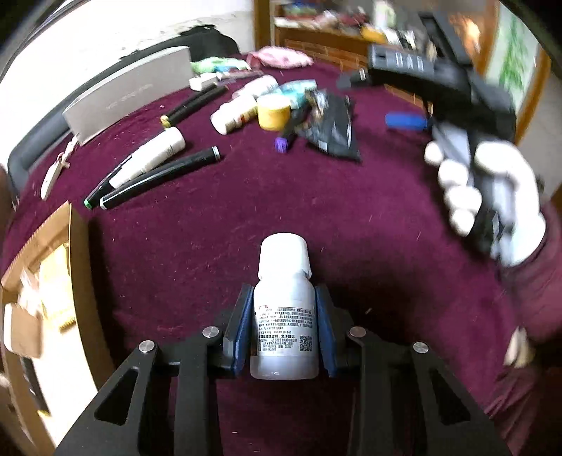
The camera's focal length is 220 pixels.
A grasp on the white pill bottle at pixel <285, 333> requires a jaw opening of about three centimetres.
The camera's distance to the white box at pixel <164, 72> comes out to twenty-nine centimetres.
